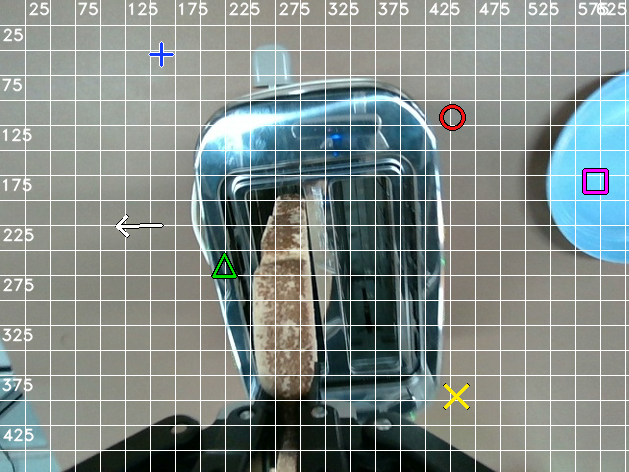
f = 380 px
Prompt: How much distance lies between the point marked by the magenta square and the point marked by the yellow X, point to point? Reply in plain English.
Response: Approximately 30.5 cm.

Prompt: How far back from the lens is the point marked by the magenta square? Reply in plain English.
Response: Roughly 39.0 cm from the viewpoint.

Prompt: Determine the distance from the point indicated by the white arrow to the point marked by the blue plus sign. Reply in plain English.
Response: Close to 19.6 cm.

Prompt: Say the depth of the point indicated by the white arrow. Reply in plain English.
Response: Roughly 43.8 cm from the viewpoint.

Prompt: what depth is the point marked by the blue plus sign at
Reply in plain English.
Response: It's about 37.8 cm away.

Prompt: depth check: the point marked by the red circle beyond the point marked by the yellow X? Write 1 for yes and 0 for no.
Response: 0

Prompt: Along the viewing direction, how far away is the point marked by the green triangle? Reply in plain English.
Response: It's 25.0 cm away.

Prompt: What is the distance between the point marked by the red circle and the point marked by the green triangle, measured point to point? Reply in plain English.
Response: That's roughly 27.9 cm.

